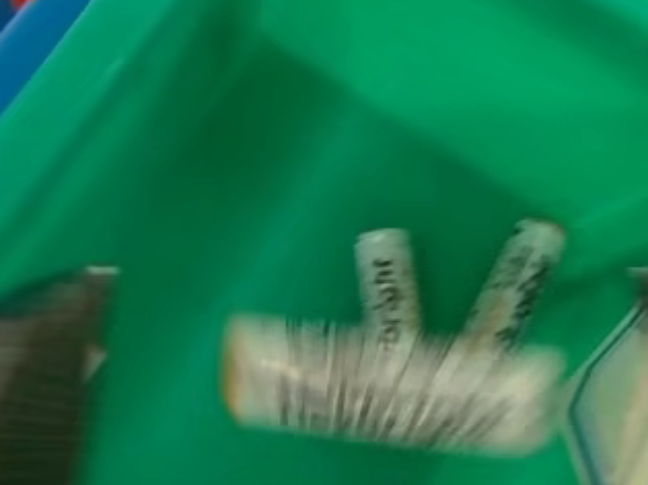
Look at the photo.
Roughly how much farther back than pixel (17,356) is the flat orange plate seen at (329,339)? Can't see any flat orange plate
